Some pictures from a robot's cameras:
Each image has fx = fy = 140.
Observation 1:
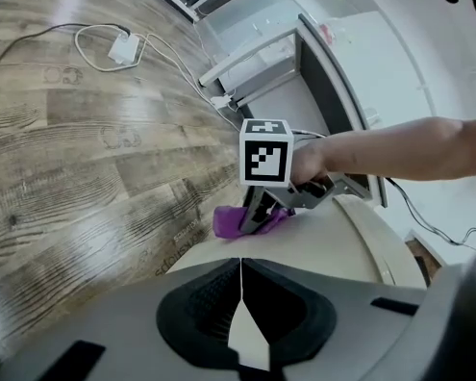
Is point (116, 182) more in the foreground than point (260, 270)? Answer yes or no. No.
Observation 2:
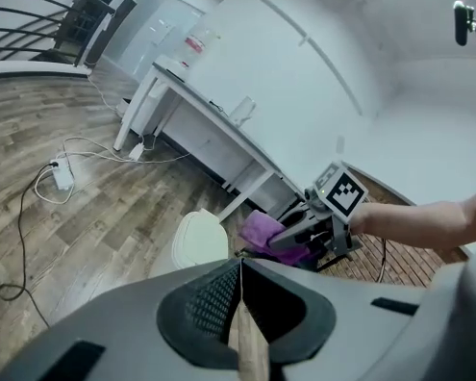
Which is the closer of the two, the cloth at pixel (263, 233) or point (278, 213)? It's the cloth at pixel (263, 233).
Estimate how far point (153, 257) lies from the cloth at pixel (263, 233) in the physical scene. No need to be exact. Approximately 72cm.
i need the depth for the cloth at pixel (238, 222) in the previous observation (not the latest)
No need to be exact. Depth: 28cm.
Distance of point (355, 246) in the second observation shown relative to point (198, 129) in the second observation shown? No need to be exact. The distance is about 178cm.
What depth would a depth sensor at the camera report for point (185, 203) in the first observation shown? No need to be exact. Somewhere near 41cm.
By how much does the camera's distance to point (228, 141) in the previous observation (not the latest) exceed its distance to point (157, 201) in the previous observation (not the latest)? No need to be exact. My estimate is 52cm.
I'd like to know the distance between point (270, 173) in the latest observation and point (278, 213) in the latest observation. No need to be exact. Somewhere around 115cm.
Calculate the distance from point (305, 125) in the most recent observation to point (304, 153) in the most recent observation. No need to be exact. Just about 35cm.
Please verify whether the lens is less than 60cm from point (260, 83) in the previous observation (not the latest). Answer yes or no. No.
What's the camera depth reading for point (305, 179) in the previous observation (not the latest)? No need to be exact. 20cm from the camera.
